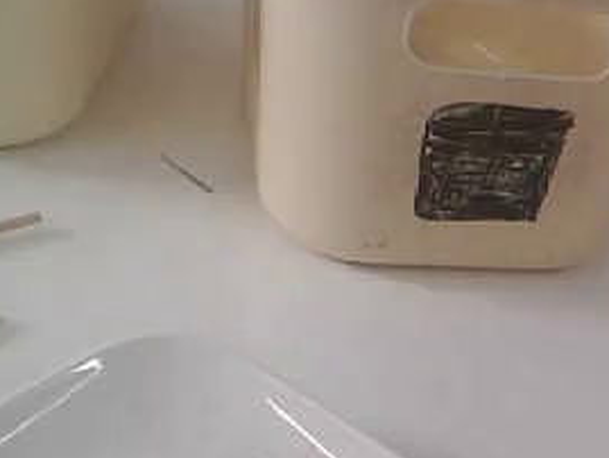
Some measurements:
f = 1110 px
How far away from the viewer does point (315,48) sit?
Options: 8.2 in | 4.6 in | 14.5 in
14.5 in

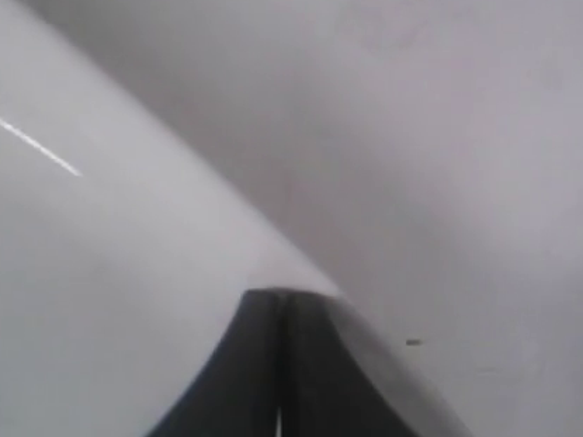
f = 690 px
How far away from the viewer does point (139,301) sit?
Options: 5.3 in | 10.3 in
5.3 in

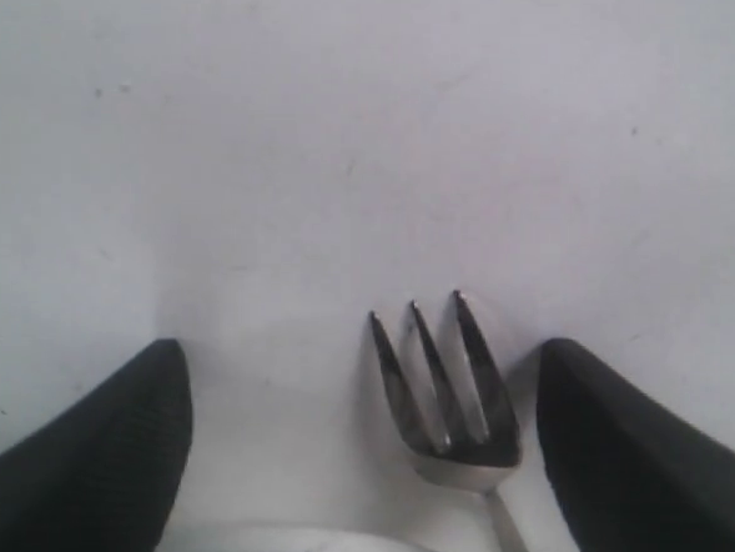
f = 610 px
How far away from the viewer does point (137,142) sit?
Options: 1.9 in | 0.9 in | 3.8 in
3.8 in

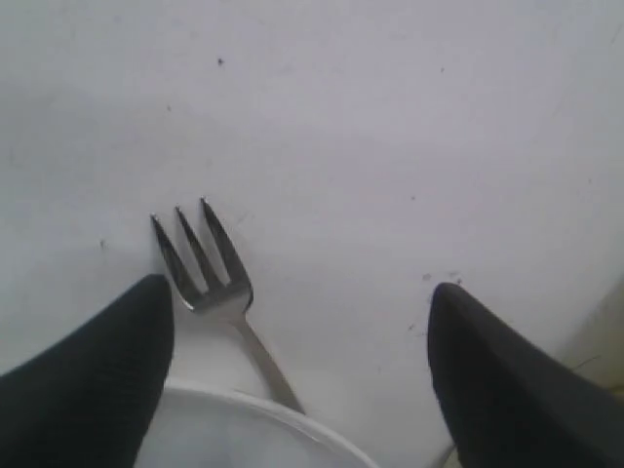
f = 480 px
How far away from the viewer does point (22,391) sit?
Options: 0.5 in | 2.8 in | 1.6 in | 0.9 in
2.8 in

